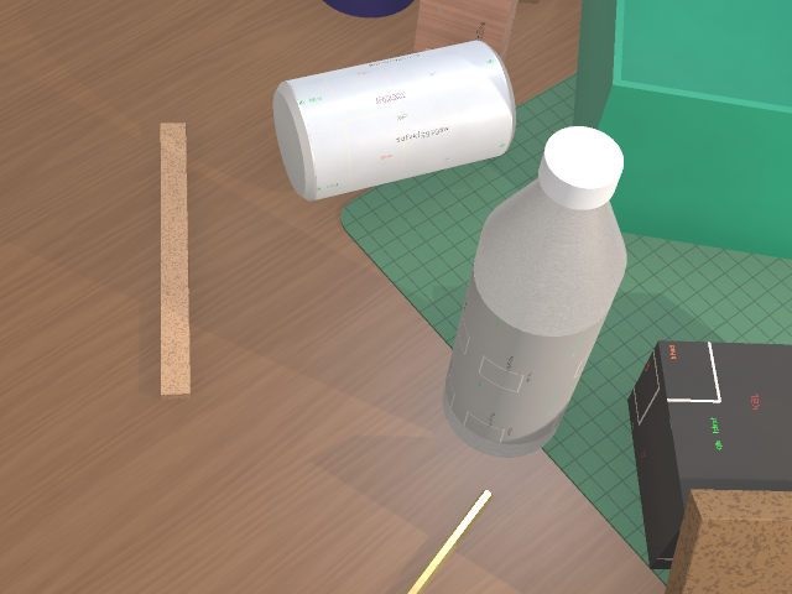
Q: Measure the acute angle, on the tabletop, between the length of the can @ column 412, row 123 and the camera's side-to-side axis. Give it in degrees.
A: 20°
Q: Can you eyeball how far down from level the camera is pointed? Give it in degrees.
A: 57°
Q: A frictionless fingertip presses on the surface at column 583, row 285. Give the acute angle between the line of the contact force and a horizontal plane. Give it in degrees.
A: 24°
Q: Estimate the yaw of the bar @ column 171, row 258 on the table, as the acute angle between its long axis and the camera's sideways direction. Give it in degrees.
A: 84°
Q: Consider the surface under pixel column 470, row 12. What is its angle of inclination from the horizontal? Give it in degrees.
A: 90°
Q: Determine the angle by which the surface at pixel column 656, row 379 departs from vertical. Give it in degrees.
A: 0°
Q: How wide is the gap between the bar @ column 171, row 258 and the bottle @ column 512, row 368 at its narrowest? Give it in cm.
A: 13cm
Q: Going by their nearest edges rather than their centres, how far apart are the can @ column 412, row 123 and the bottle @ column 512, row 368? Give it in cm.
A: 10cm
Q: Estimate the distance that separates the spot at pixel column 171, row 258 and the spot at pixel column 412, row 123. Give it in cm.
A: 15cm
